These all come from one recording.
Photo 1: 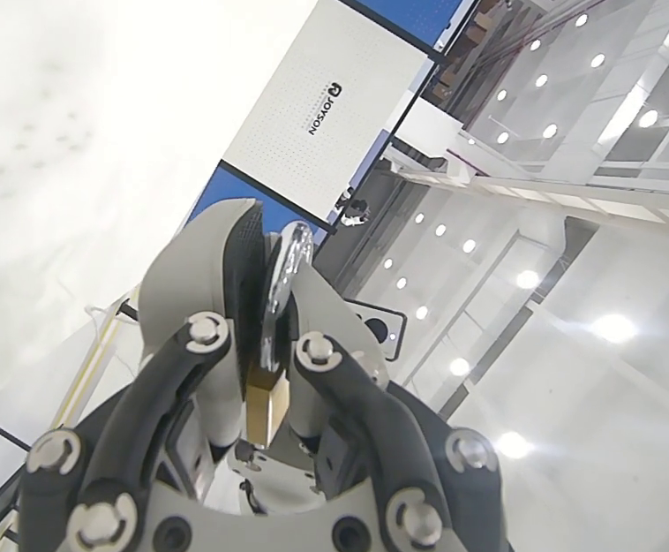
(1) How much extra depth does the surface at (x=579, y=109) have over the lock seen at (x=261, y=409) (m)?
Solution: 5.54
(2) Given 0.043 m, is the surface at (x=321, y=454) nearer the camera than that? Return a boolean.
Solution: False
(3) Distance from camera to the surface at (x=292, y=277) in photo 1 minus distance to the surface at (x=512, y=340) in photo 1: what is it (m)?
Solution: -5.53
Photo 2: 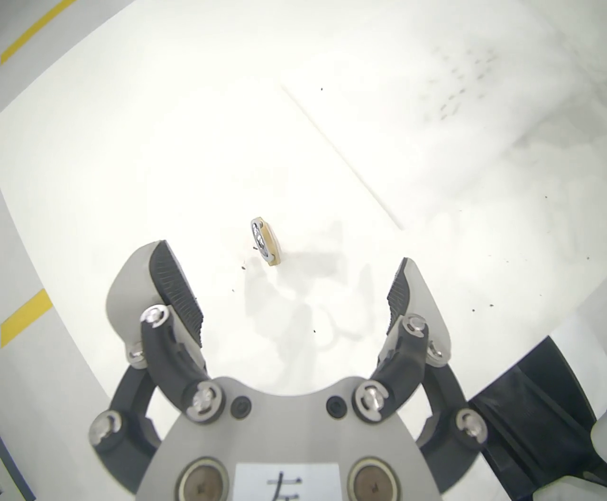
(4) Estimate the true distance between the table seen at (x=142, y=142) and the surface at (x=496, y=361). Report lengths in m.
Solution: 0.45
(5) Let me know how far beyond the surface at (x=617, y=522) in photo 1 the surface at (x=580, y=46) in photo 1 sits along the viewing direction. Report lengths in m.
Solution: 1.67
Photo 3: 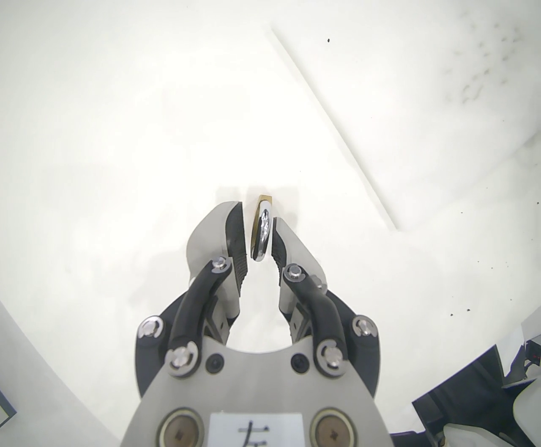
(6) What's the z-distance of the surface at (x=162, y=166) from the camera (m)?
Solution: 0.16
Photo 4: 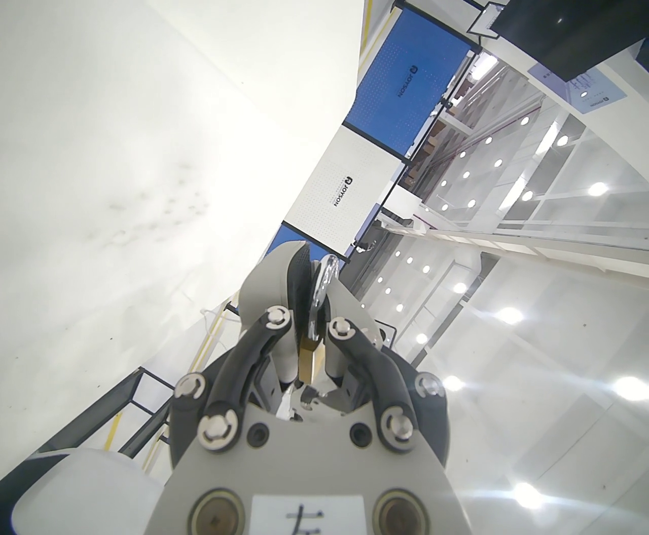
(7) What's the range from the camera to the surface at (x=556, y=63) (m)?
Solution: 1.65
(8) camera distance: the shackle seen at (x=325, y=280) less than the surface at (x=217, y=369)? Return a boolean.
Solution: False
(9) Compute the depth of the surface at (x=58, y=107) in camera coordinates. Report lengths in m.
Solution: 0.09
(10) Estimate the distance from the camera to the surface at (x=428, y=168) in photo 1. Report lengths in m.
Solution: 7.29
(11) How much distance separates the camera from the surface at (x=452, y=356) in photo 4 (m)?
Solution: 4.86
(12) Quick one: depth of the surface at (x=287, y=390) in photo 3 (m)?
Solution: 0.05
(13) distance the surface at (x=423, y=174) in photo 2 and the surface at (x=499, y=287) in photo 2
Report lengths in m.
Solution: 0.14
